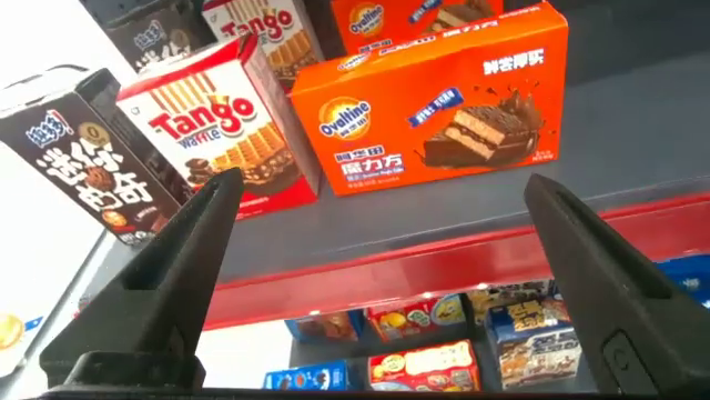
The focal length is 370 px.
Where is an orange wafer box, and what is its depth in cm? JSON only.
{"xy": [208, 107], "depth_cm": 25.6}
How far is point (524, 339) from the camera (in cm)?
43.5
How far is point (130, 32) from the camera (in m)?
0.395
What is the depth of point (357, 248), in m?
0.264
